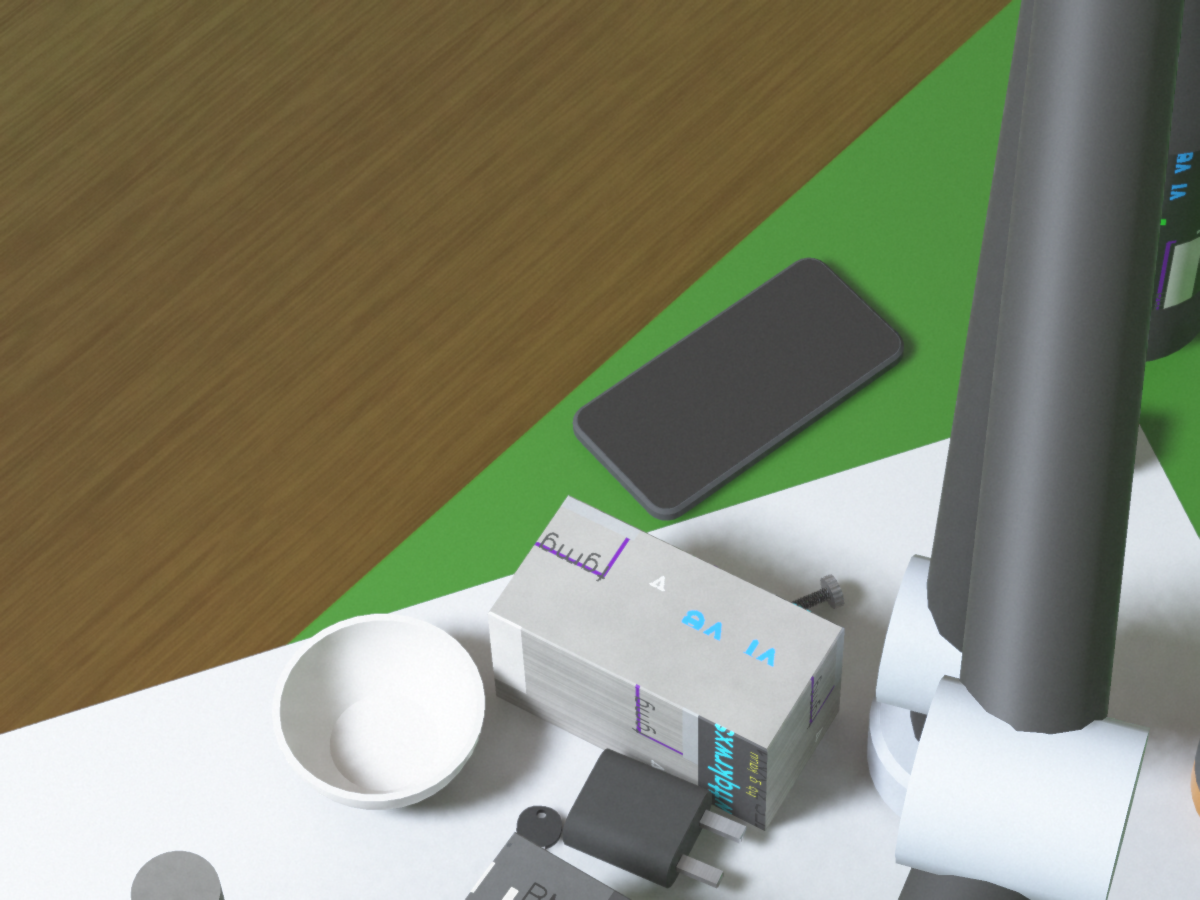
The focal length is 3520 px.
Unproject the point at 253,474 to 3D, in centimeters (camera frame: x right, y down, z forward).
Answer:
(-20.7, 1.5, 210.3)

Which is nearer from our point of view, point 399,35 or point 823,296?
point 823,296

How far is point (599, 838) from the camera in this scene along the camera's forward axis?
55.54 inches

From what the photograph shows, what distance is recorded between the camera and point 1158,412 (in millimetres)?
1539

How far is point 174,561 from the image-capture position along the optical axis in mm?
2093

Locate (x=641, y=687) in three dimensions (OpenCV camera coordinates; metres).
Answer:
(0.016, 0.094, 1.391)

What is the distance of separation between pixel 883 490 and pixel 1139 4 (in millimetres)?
478

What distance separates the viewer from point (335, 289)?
2.045m

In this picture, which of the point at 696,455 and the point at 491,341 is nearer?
the point at 696,455

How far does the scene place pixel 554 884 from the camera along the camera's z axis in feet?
4.408

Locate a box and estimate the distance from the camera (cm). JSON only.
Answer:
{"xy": [666, 660], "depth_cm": 139.7}

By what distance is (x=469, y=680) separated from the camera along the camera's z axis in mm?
1442

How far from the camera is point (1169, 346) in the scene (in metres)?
1.548

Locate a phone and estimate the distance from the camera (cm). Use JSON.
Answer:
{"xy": [737, 388], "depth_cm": 154.1}

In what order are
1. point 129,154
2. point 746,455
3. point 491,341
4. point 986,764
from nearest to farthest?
point 986,764 → point 746,455 → point 129,154 → point 491,341

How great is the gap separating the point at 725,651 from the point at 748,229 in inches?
41.95

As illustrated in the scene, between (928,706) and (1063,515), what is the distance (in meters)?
0.312

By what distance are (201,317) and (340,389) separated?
18.9 cm

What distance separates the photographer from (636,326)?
239.2cm
